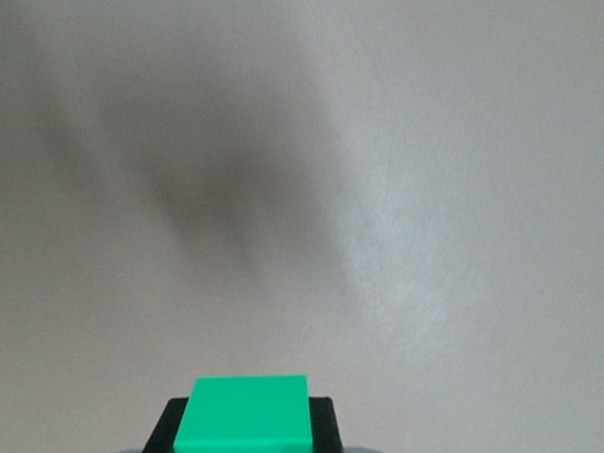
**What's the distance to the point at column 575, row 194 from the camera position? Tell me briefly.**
Roughly 306 millimetres.

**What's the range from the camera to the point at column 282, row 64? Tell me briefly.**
Estimated at 301 millimetres.

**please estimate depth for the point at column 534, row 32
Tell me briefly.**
About 295 millimetres from the camera.

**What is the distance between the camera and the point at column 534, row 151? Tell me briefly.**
Around 303 millimetres.

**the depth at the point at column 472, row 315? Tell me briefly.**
I'd estimate 317 millimetres.

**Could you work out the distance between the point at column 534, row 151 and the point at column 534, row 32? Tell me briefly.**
approx 67 millimetres

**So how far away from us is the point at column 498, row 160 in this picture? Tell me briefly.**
The depth is 305 millimetres.

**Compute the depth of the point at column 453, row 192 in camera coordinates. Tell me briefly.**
Estimated at 308 millimetres.

